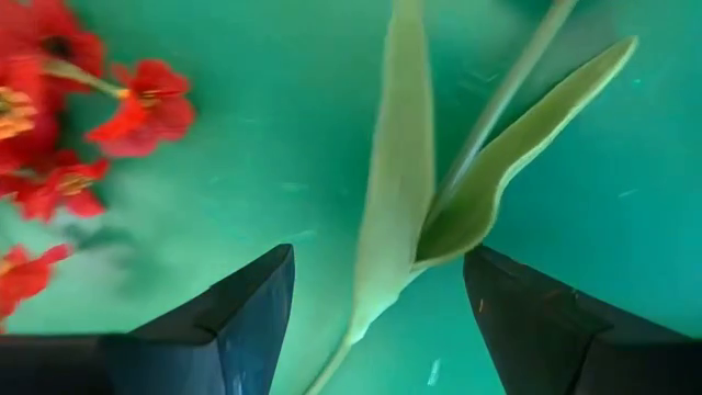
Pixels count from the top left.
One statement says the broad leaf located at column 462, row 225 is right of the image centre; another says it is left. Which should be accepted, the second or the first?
the first
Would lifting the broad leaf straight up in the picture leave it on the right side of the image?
yes
